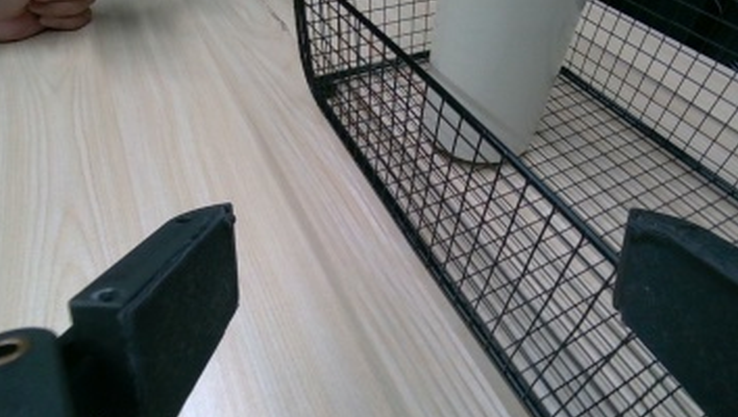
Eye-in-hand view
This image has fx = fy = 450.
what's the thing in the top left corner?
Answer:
It's part of a person's hand resting on the table.
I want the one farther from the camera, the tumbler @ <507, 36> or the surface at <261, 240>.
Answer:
The surface at <261, 240>, I'd say.
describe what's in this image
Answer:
A gripper's dark jaws are over a light wood-grain table, next to a black wire basket holding a pale cup-like container, with part of a hand at the top left.
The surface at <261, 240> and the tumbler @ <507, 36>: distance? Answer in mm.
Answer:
The distance is about 172 millimetres.
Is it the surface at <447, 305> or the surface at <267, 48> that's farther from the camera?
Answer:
the surface at <267, 48>
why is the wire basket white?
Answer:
It isn't white, it's black.
